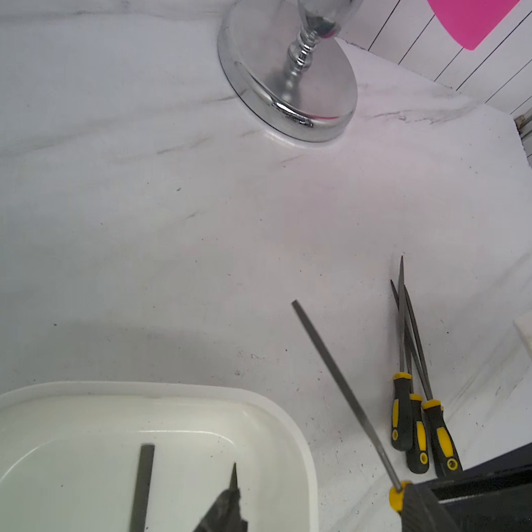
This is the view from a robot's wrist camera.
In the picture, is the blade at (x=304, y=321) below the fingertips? No.
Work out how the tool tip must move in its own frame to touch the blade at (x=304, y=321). Move the gripper 0.008 metres left, 0.054 metres down and 0.192 metres forward.
